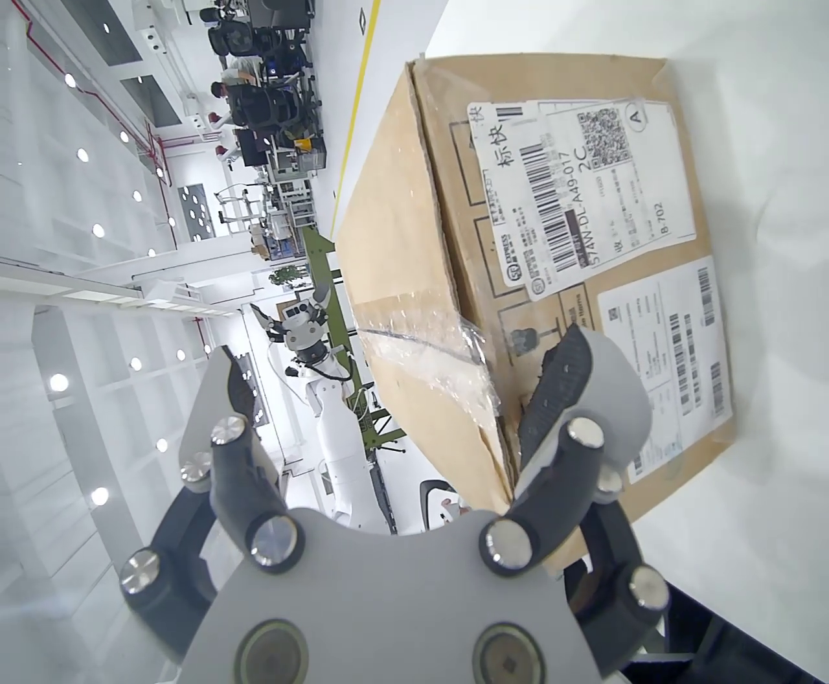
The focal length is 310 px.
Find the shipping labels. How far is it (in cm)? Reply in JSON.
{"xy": [583, 194], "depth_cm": 13.1}
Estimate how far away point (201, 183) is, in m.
5.82
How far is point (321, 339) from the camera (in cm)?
58.2
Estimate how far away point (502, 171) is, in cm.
12.0
